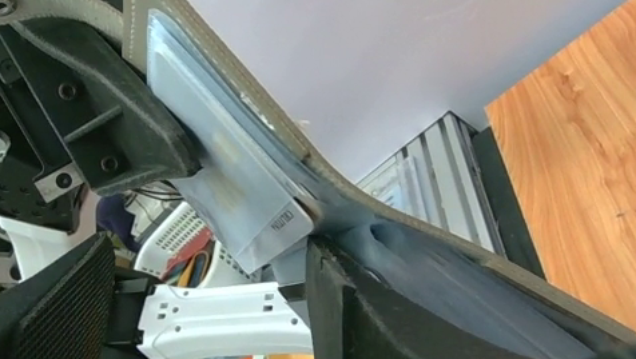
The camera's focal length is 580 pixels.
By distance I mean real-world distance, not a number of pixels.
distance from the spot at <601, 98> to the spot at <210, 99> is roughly 20.4 inches
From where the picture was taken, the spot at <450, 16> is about 24.9 inches away.
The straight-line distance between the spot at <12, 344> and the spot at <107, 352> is 17.6 inches.
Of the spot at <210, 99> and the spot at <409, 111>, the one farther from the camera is the spot at <409, 111>.
